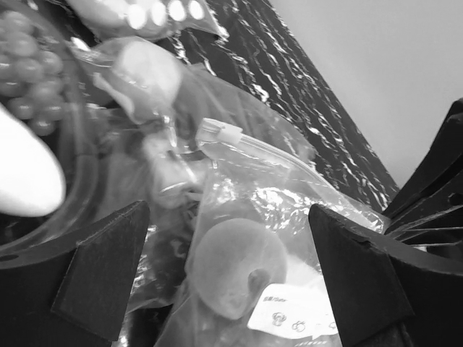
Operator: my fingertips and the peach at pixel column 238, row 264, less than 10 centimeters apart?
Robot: Yes
